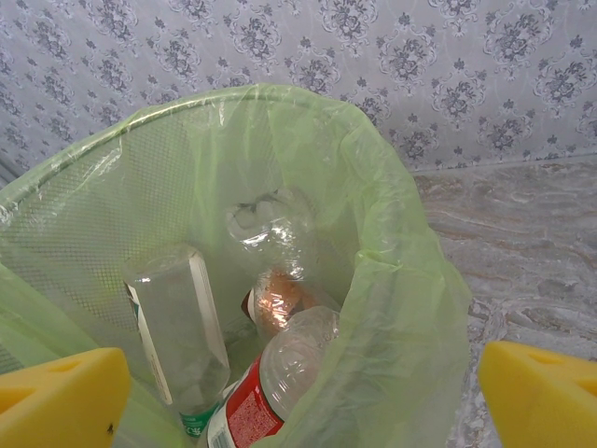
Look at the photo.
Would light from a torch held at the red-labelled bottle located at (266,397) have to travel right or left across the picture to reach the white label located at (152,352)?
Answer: Left
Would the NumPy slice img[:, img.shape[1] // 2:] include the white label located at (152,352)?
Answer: No
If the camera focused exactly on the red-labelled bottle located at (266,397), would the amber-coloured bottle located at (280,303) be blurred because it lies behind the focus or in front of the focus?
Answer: Behind the focus
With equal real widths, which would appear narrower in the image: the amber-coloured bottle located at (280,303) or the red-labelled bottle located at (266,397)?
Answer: The amber-coloured bottle
